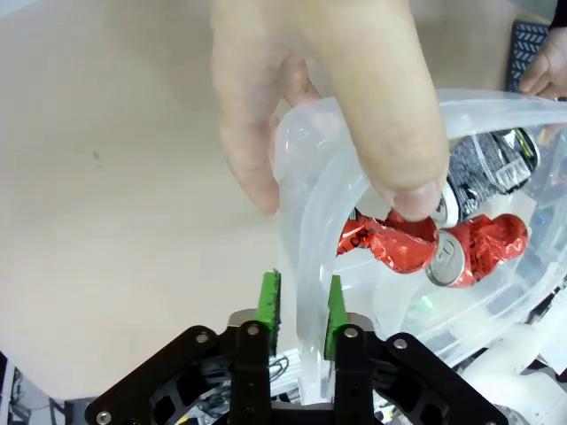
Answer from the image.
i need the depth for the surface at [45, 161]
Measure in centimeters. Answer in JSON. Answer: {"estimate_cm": 26}
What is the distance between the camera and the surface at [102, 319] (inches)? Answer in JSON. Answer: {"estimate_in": 15}
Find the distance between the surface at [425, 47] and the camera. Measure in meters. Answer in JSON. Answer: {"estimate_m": 0.34}
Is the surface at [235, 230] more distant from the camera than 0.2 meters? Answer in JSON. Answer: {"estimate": true}
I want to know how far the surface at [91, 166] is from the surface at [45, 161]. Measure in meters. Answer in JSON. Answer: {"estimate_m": 0.05}
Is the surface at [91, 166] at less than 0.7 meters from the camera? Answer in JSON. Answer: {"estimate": true}
